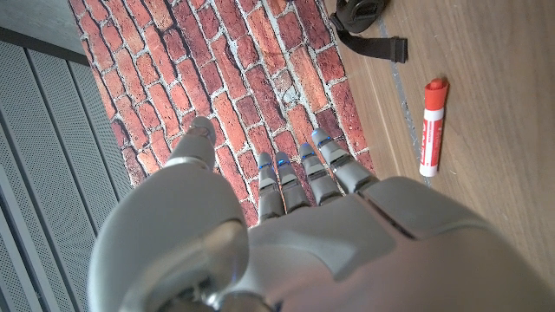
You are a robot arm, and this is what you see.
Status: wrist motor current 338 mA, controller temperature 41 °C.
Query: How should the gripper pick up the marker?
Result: Grip it gently around the barrel.
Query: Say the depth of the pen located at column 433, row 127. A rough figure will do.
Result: approximately 22 cm
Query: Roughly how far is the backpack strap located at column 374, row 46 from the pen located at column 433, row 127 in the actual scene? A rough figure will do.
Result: approximately 16 cm
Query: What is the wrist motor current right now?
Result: The wrist motor current is 338 mA.
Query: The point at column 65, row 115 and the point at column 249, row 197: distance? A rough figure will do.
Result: approximately 141 cm
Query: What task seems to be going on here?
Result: The robot hand seems to be reaching over a table, perhaps to pick something up, but the exact task isn't clear.
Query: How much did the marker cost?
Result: Can't tell from the photo.
